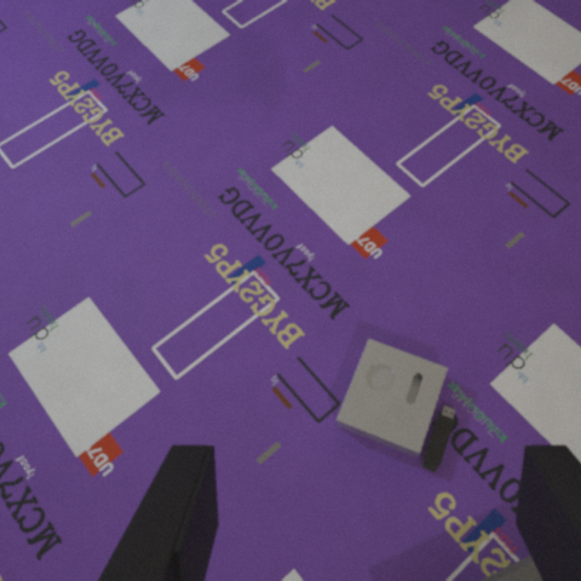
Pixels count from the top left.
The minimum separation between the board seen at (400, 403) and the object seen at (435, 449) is 0.4 centimeters.
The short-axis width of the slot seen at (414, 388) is 0.6 centimeters.
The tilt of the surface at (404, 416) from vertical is 90 deg.
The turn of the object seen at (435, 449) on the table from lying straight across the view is 65 deg.
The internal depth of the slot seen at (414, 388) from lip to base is 1.2 centimeters.
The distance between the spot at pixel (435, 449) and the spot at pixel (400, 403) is 3.7 centimeters.
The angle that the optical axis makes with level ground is 65 deg.
